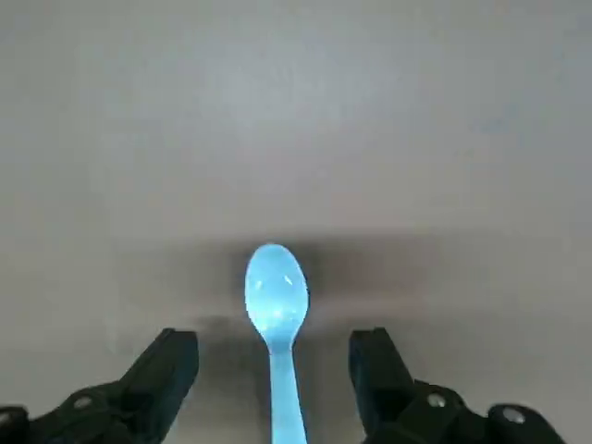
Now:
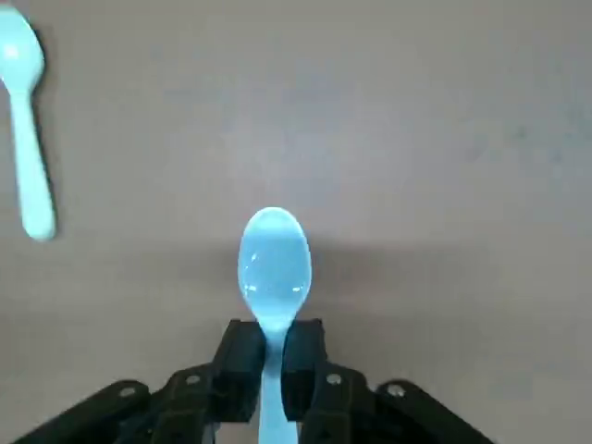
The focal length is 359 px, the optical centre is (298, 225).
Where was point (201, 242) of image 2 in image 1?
out of view
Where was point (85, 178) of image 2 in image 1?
out of view
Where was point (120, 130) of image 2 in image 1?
out of view
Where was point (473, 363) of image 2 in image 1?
[444, 84]
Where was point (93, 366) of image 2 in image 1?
out of view
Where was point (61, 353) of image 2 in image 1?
out of view
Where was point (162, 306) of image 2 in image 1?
out of view
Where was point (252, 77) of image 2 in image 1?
out of view
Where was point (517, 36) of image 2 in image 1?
out of view
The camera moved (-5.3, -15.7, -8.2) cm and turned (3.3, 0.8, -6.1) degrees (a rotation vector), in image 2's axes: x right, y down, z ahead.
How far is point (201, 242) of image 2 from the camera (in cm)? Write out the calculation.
In image 1: out of view, so can't triangulate
Depth by eye: about 26.3 cm
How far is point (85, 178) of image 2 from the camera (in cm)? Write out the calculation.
In image 1: out of view, so can't triangulate
Depth by eye: about 26.0 cm
